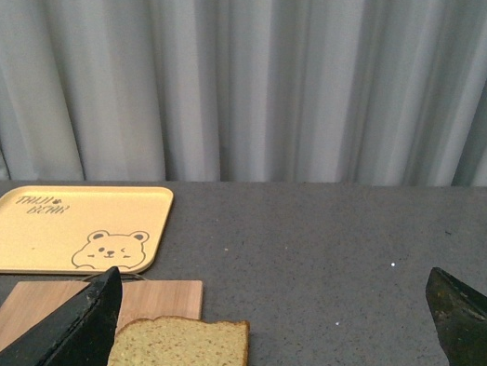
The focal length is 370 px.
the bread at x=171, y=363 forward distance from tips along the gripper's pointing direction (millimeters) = 154
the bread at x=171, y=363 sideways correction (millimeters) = left 72
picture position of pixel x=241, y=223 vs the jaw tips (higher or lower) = higher
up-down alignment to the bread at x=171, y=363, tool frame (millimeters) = down 256
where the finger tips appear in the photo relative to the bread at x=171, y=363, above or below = above
